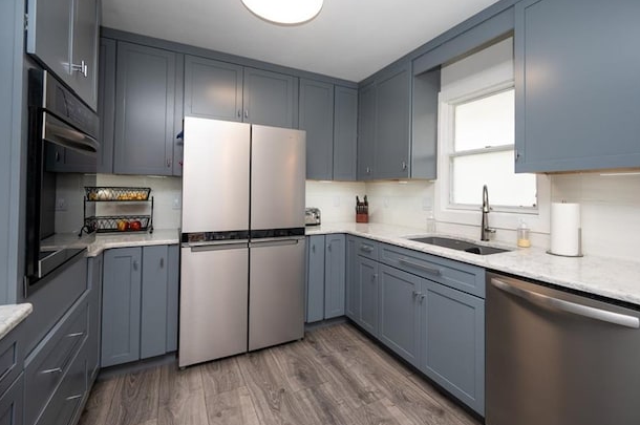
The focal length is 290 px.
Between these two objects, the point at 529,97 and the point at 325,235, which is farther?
the point at 325,235

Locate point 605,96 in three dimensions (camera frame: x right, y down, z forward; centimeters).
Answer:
(133, -54, 136)

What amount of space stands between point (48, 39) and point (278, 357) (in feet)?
7.27

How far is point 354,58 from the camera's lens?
263 centimetres

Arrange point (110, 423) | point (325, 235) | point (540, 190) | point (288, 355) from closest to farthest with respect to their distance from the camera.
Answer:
point (110, 423) < point (540, 190) < point (288, 355) < point (325, 235)

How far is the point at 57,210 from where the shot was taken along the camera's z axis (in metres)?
1.09

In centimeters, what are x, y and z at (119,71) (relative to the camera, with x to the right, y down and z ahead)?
(-154, -108, 217)

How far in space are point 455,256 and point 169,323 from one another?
1986 millimetres

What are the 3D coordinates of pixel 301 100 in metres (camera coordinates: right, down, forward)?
(-0.19, -1.14, 2.91)

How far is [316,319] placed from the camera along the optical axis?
267cm

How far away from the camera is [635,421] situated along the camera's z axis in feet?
3.42

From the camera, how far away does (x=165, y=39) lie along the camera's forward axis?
230 centimetres

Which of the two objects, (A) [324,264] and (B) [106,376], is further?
(A) [324,264]

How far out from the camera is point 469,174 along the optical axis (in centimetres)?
250

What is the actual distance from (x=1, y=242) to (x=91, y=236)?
0.90 meters

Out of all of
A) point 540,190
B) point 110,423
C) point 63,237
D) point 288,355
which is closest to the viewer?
point 63,237

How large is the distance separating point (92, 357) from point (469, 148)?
307 cm

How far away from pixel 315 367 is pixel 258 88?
95.0 inches

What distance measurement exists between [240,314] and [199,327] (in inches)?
11.6

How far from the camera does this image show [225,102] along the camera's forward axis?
2534mm

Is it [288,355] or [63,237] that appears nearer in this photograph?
[63,237]

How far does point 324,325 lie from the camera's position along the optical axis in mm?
2777

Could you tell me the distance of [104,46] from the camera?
212 centimetres
